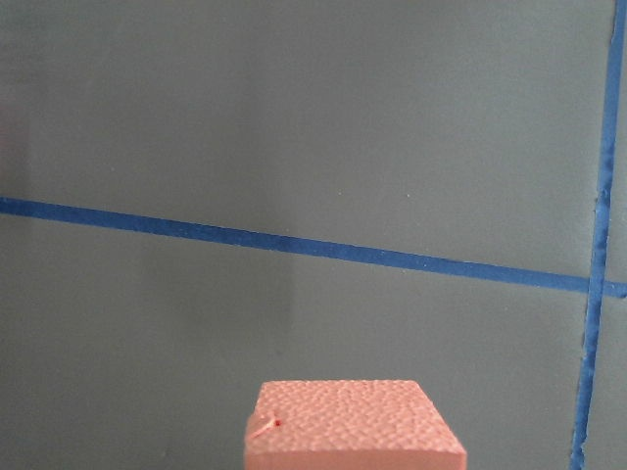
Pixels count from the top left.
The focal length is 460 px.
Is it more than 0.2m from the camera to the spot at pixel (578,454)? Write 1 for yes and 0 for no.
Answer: 1
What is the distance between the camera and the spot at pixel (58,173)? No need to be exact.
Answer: 0.29m
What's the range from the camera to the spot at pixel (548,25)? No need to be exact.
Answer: 0.30m
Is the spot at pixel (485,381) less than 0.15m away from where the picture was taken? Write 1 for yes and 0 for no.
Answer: 0
